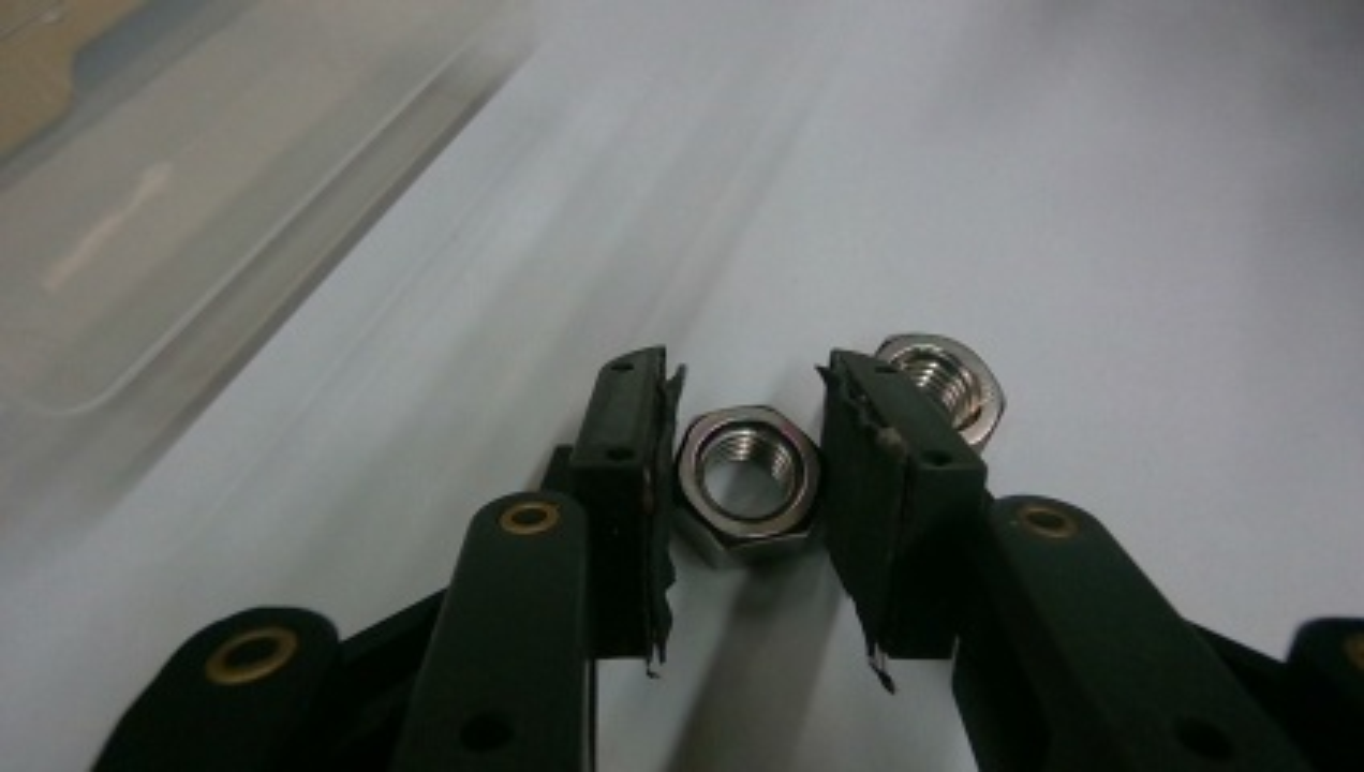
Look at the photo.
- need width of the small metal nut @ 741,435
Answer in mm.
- 17 mm
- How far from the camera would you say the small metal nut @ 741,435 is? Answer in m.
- 0.095 m
